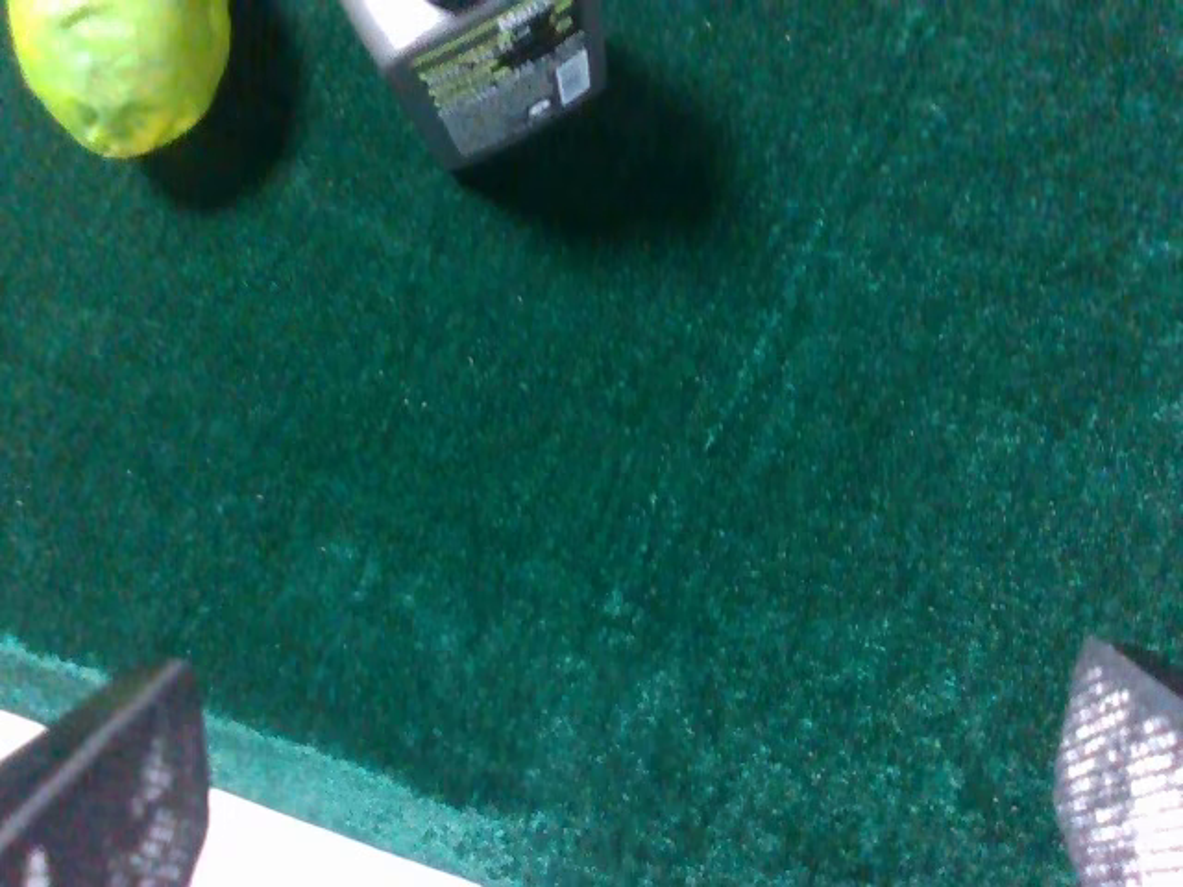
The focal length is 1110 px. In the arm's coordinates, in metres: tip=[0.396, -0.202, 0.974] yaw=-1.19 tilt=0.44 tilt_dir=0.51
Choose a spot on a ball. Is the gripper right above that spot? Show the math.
Ball: pixel (124, 72)
Spot straight below the gripper: (643, 577)
Offset right in the picture ~ -0.150 m
Offset up in the picture ~ 0.152 m
Picture right, in the arm's axes = (cos(yaw), sin(yaw)) = (cos(-1.19), sin(-1.19)) = (0.372, -0.928)
Picture up, in the arm's axes = (-sin(yaw), cos(yaw)) = (0.928, 0.372)
Move = offset right * picture right + offset up * picture up = -0.150 * (0.372, -0.928) + 0.152 * (0.928, 0.372) = (0.085, 0.196) m
Target = tip + move = (0.396, -0.202) + (0.085, 0.196) = (0.481, -0.006) m
Length of the move = sqrt(0.085**2 + 0.196**2) = 0.214 m
Lined up (within 0.02 m)? 0.214 >= 0.02, so no
